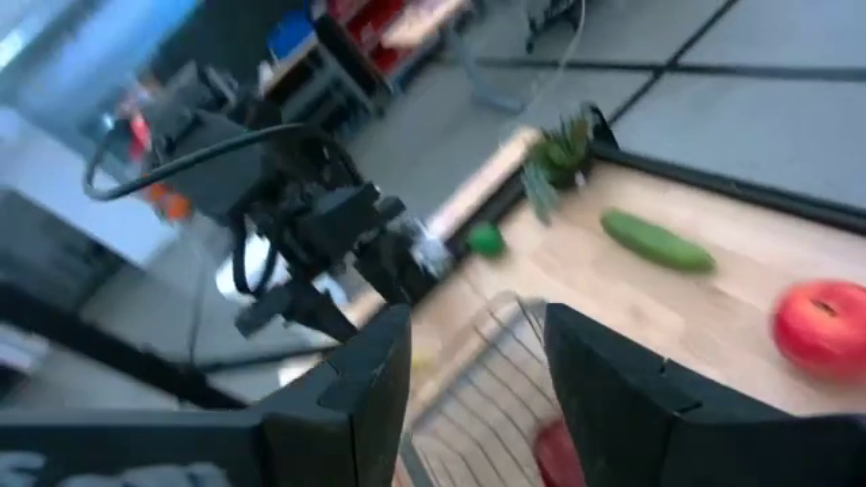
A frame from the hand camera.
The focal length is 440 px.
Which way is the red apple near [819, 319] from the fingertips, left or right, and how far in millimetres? right by 293
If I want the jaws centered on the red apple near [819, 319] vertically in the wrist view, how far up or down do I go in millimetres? down by 119
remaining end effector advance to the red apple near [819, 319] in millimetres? 205
